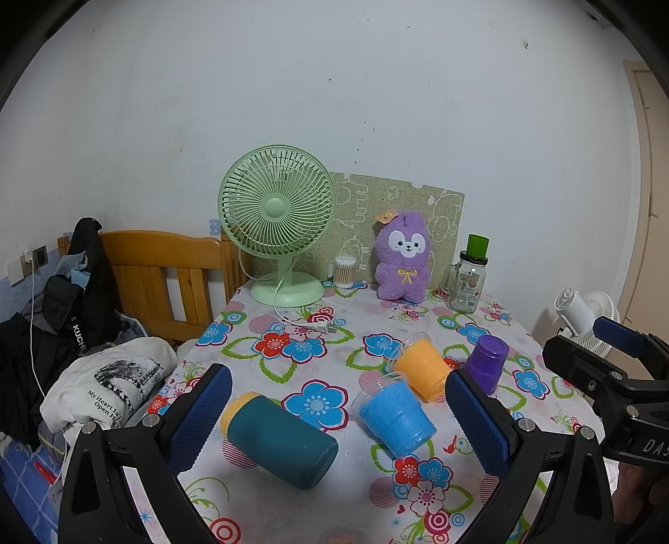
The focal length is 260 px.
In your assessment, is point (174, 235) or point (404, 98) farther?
point (174, 235)

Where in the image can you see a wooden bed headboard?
[167, 275]

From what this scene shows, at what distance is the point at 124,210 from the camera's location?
0.600 m

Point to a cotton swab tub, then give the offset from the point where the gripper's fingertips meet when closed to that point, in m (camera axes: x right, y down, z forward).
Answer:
(344,272), offset (0.021, -0.085, 0.514)

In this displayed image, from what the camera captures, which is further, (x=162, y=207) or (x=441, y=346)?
(x=162, y=207)

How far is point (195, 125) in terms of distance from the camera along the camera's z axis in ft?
1.700

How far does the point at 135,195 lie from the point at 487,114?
1.077m

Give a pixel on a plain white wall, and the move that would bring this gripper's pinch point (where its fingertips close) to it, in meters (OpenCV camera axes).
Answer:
(292, 84), offset (-0.111, -0.562, 0.358)

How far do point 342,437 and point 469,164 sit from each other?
0.693 meters

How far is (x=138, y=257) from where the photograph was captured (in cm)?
63.4

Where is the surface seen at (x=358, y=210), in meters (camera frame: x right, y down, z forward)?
(0.055, -0.207, 0.632)

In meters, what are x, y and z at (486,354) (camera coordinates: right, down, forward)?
(0.210, 0.088, 0.310)

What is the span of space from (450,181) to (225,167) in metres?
0.595

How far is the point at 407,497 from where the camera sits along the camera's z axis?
19.0 centimetres

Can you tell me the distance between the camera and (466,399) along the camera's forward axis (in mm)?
87

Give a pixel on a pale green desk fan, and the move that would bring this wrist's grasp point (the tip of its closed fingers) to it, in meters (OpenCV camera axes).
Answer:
(275, 209), offset (-0.105, -0.176, 0.286)

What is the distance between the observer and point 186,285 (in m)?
0.679

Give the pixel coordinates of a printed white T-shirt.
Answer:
[113,381]

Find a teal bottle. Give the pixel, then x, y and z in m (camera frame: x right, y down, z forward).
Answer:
(280, 444), at (-0.050, 0.136, 0.198)

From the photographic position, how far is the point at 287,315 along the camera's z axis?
1.685 feet

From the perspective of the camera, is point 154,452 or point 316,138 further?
point 316,138

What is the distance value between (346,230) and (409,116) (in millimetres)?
351

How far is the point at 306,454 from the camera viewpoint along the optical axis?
0.191m
